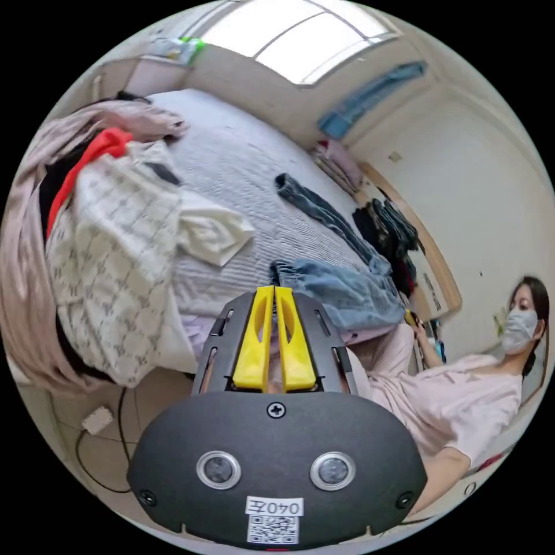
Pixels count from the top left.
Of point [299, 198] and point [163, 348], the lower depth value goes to point [163, 348].
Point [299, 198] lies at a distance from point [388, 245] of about 108.6 cm.
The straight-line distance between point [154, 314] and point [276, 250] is 29.9 cm.
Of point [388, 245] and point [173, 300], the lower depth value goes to point [173, 300].
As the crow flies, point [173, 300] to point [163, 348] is 7.0 cm.
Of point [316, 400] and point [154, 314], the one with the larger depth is point [154, 314].
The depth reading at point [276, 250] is 39.7 cm.
